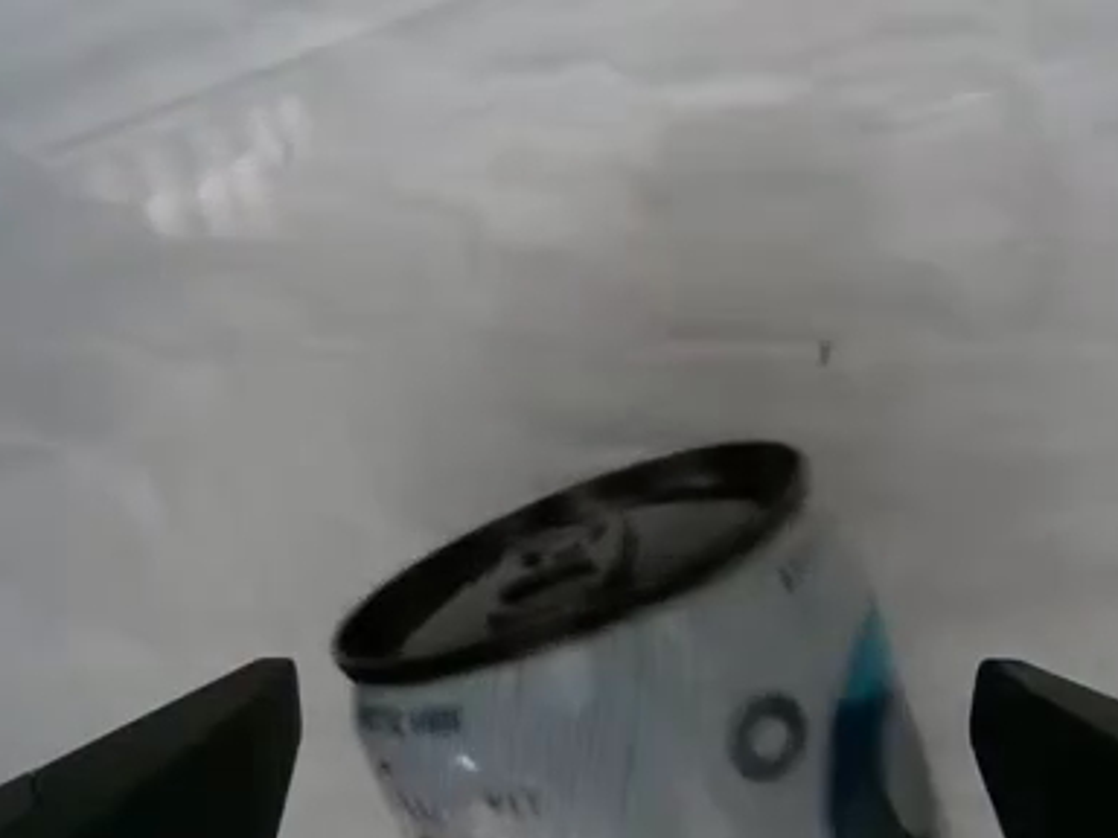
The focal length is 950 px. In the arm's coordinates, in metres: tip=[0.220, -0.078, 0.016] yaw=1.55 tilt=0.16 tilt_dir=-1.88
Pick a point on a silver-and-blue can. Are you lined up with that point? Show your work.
Silver-and-blue can: at (653, 725)
Going straight down, the gripper lands at: (628, 698)
Error right in the picture ≈ 0.004 m
Error up in the picture ≈ 0.011 m (as if seen from straight overhead; perspective puts the point's pixel below the landing spot)
Picture right, in the arm's axes = (cos(yaw), sin(yaw)) = (cos(1.55), sin(1.55)) = (0.021, 1.000)
Picture up, in the arm's axes = (-sin(yaw), cos(yaw)) = (-1.000, 0.021)
Move = error right × picture right + error up × picture up = 0.004 × (0.021, 1.000) + 0.011 × (-1.000, 0.021) = (-0.011, 0.004) m
Target = tip + move = (0.220, -0.078) + (-0.011, 0.004) = (0.209, -0.074) m
Distance to move = √((-0.011)² + 0.004²) = 0.012 m
Lined up (within 0.02 m)? 0.012 < 0.02, so yes
